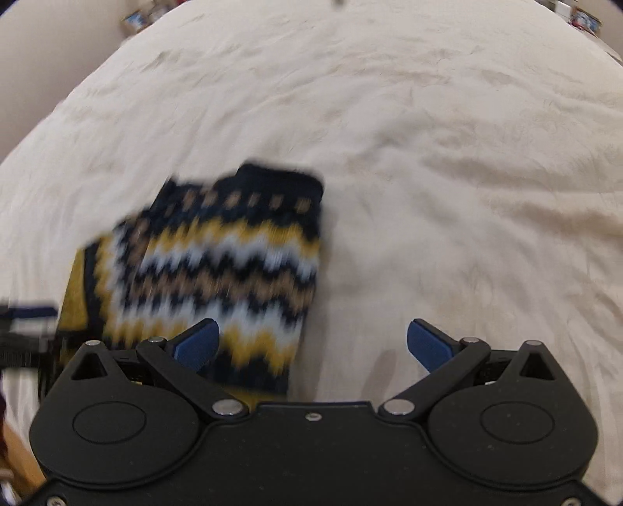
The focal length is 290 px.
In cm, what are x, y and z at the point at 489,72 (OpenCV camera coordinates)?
(22.4, -24.7, 28.1)

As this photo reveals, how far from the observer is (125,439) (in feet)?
0.13

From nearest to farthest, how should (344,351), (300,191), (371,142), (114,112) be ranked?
(344,351), (300,191), (371,142), (114,112)

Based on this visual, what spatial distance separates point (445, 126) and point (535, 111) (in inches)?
5.41

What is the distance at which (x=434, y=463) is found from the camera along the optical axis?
40 mm

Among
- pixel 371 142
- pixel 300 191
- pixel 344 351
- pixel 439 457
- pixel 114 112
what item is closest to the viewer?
pixel 439 457

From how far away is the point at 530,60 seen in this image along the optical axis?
0.983 feet

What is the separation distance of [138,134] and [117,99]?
0.22m

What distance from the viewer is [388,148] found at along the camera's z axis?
23.1 cm

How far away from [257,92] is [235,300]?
269mm

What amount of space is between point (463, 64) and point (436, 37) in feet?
0.36

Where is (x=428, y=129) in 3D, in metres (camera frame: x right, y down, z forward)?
(0.100, -0.120, 0.238)

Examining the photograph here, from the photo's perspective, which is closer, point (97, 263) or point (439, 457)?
point (439, 457)

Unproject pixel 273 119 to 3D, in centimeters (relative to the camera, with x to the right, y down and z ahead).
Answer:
(-4.7, -14.1, 27.0)

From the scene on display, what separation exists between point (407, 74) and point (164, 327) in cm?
36.0

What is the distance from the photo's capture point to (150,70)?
0.43m

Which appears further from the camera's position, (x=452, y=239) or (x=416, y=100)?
(x=416, y=100)

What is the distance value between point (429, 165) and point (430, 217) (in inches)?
2.11

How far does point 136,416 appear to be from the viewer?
47mm

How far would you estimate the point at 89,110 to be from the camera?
16.15 inches

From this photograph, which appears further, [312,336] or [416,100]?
[416,100]

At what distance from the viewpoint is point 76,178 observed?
0.30 metres

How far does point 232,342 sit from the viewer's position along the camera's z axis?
0.506ft
